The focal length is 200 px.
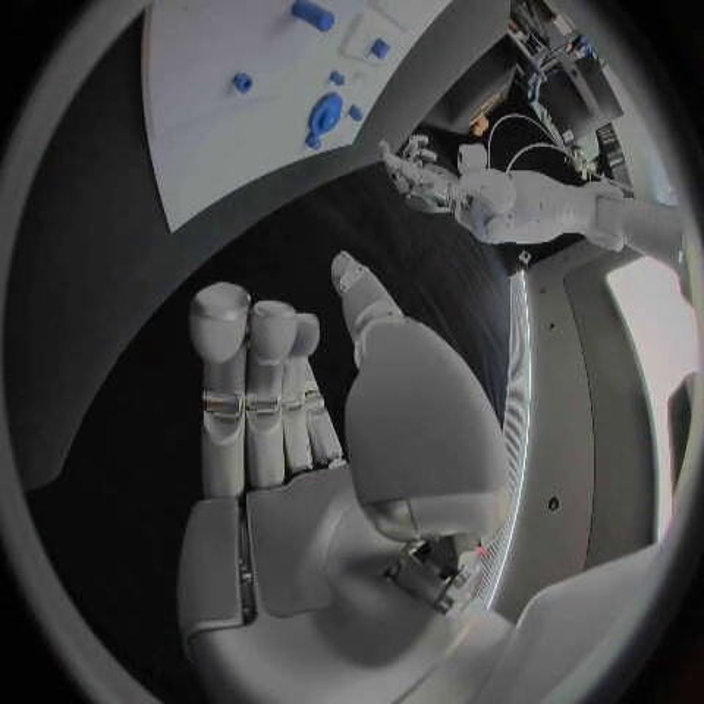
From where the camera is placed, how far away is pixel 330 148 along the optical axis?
0.307m

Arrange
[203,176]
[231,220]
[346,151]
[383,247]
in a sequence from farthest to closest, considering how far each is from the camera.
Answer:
[383,247], [346,151], [231,220], [203,176]

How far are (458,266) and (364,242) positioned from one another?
83.4 centimetres

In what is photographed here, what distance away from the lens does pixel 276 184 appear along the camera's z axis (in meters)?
0.282

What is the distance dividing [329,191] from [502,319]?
1.749 metres

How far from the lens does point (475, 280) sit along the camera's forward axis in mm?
1339

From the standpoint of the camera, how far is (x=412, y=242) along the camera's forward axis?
98.8 centimetres

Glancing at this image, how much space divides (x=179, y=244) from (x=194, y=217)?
0.035 m

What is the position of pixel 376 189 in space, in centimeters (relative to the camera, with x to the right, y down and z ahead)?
(16.0, -71.0, 94.4)

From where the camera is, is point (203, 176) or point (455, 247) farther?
point (455, 247)

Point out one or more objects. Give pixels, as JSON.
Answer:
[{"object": "task board", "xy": [251, 134]}]

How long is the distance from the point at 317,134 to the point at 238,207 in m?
0.150

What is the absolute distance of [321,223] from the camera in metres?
0.708

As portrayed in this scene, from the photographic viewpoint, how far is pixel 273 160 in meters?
0.223

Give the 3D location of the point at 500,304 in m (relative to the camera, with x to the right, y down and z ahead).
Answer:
(1.523, -0.374, 1.593)

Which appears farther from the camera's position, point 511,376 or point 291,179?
point 511,376

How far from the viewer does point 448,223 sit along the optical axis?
1.329 metres

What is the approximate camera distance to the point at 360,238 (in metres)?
0.793
